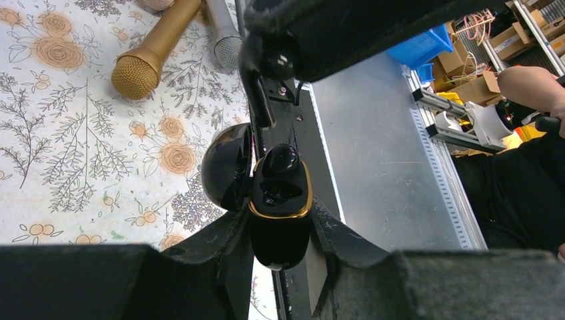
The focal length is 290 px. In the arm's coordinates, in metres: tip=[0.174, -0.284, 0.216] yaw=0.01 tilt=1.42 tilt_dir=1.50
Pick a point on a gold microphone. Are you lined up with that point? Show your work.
Gold microphone: pixel (136, 75)
Going straight down, the gripper lands at: (180, 264)
Error right in the image ≈ -0.094 m
Error up in the image ≈ 0.179 m
Image right, in the arm's axes = (cos(yaw), sin(yaw)) = (cos(0.01), sin(0.01)) = (1.000, 0.010)
Image up, in the arm's axes = (-sin(yaw), cos(yaw)) = (-0.010, 1.000)
Move = error right · image right + error up · image up = -0.094 · (1.000, 0.010) + 0.179 · (-0.010, 1.000) = (-0.096, 0.178) m
Goal = tip + move = (0.174, -0.284) + (-0.096, 0.178) = (0.078, -0.106) m
Distance to move = √((-0.096)² + 0.178²) = 0.202 m
Lined up (within 0.02 m)? 0.202 ≥ 0.02, so no
